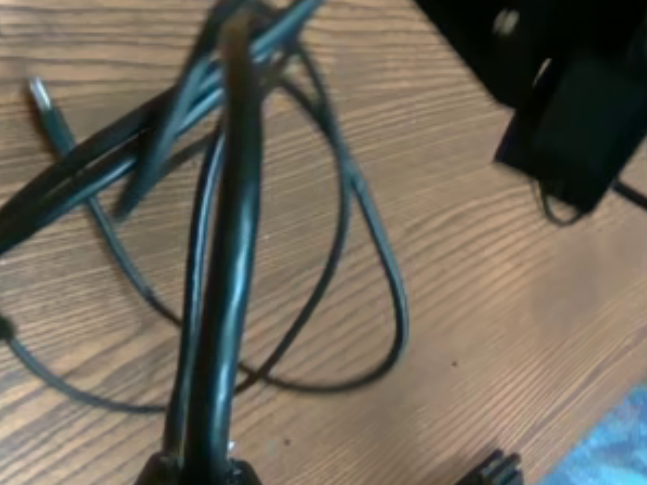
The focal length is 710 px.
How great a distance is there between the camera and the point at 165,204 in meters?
0.346

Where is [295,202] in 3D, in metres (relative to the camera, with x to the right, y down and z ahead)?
(-0.018, -0.023, 0.418)

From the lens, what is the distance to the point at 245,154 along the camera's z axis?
0.289ft

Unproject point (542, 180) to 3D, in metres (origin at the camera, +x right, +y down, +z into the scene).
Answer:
(0.052, -0.015, 0.180)

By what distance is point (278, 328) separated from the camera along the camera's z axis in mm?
406

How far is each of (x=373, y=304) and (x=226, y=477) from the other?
39.4cm

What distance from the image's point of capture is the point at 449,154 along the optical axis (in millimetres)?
546

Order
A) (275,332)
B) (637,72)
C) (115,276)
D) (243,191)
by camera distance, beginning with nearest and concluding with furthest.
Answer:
(243,191) < (637,72) < (115,276) < (275,332)

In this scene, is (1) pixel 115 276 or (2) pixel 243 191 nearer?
(2) pixel 243 191

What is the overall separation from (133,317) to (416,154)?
0.853 ft

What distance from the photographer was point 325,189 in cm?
43.8

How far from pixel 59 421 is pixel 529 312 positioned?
44.9 centimetres

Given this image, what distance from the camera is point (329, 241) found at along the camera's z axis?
44.2cm

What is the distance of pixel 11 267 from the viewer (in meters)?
0.283

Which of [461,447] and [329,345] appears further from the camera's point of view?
[461,447]

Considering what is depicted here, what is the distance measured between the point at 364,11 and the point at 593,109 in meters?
0.331

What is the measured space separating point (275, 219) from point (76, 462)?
0.565ft

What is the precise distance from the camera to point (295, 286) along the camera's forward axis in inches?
16.43

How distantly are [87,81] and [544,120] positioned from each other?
0.710 feet

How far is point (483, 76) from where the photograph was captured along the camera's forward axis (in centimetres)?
19.9

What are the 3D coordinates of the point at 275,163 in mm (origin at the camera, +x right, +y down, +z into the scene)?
(-28, -45, 406)

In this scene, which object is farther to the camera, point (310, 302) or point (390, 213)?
point (390, 213)

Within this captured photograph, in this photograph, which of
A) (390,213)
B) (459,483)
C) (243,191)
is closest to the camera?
(243,191)
